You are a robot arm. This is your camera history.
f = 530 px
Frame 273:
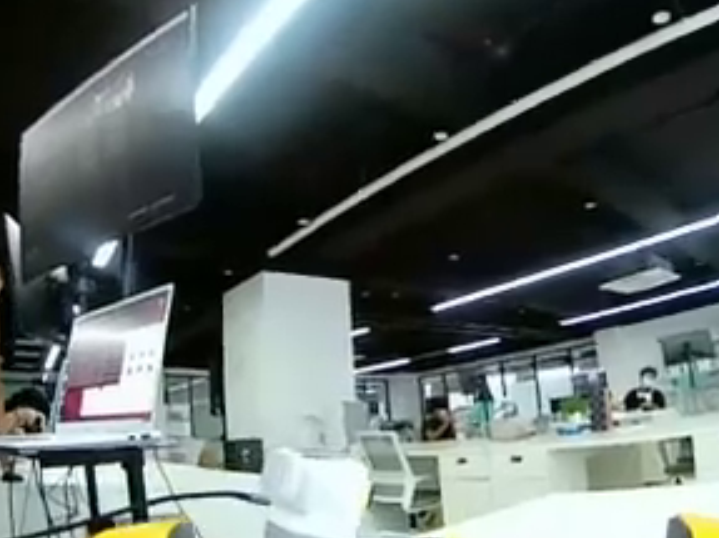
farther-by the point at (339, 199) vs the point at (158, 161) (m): 3.6
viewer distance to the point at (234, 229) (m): 4.8
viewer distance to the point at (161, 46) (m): 0.8
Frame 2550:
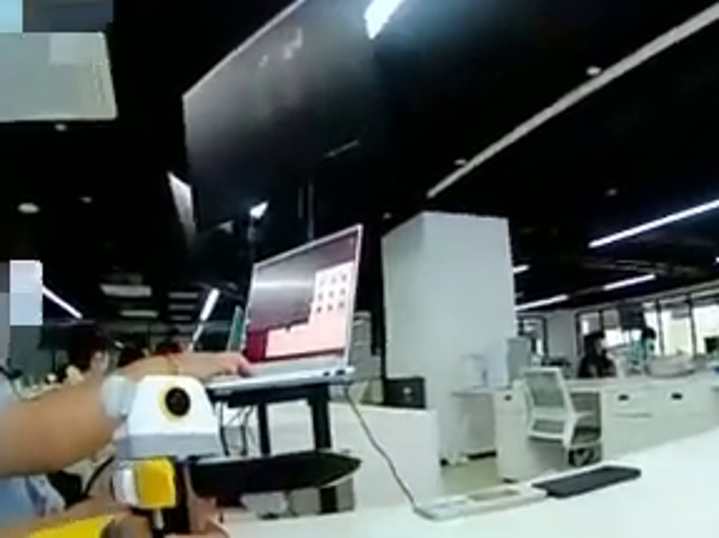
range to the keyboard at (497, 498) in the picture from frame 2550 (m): 0.6
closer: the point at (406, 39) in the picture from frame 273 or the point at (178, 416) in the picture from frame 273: point at (406, 39) in the picture from frame 273
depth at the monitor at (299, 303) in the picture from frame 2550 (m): 1.0
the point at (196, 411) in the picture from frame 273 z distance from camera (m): 5.5
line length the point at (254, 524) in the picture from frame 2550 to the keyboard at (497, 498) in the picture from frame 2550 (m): 0.3
